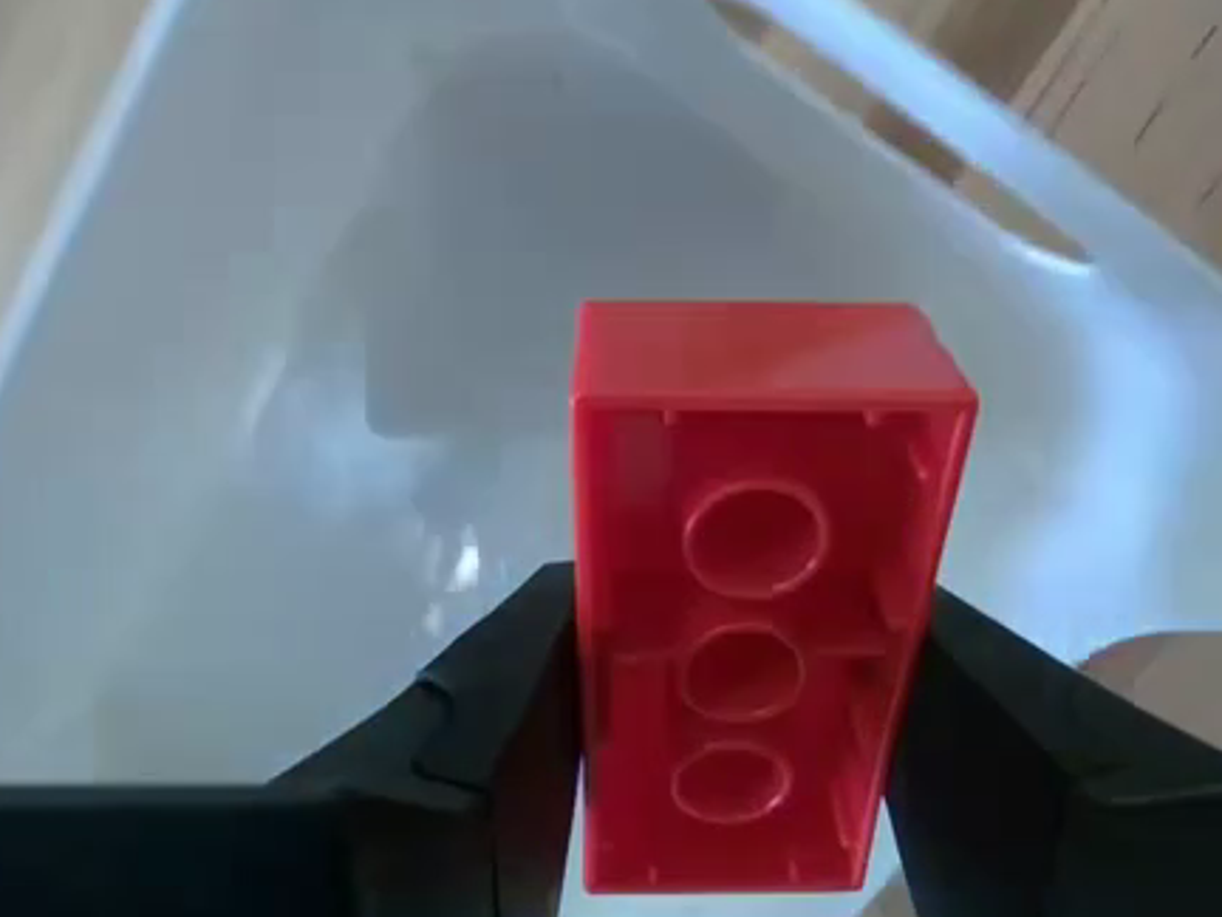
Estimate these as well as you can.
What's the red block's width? 3.2 cm.
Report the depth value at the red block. 8.5 cm.
